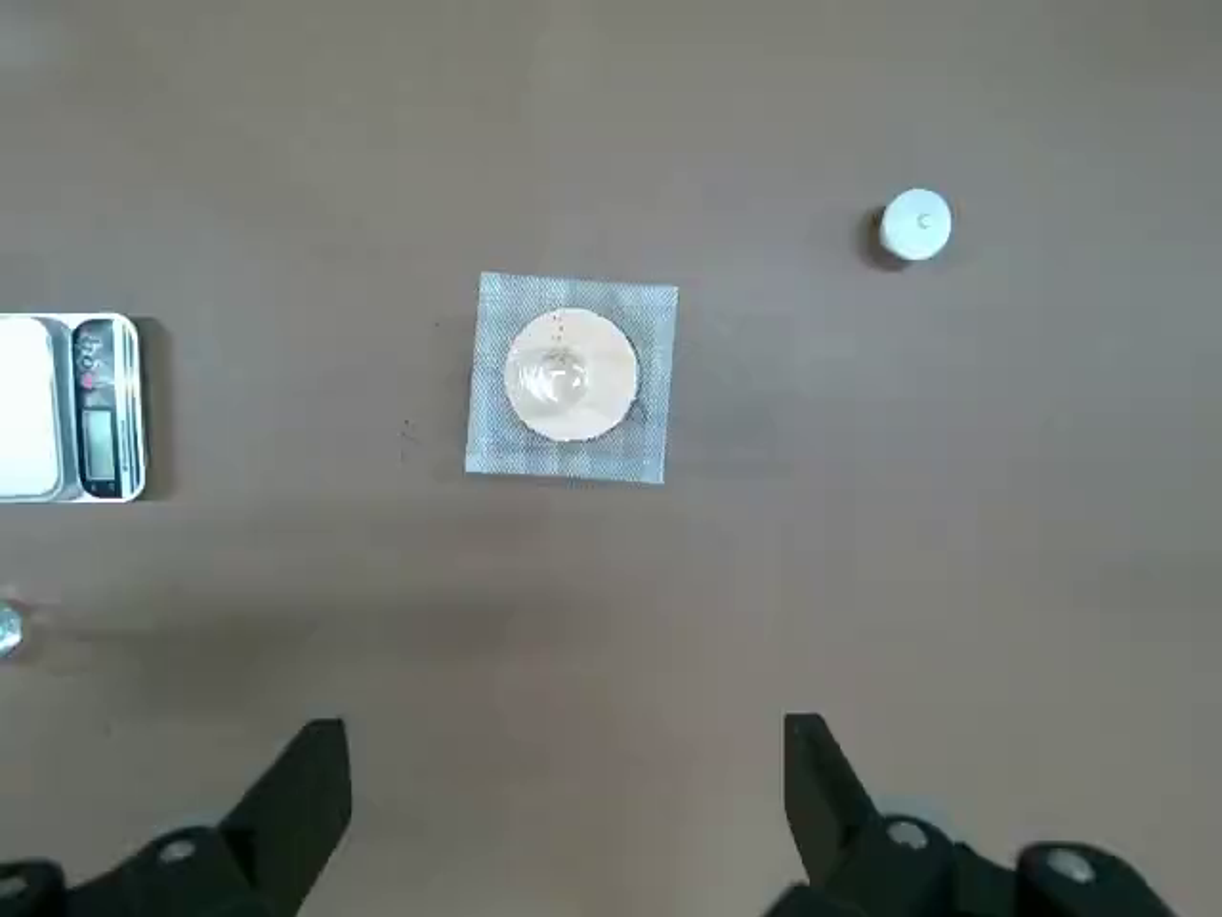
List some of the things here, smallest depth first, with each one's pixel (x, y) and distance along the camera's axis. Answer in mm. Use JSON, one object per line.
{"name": "clear glass object", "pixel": [556, 379], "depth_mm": 451}
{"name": "blue square mat", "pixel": [497, 442], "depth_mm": 469}
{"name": "white bottle cap", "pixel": [917, 222], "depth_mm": 546}
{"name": "silver digital scale", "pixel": [71, 415], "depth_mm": 570}
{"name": "clear glass object", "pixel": [12, 625], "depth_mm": 600}

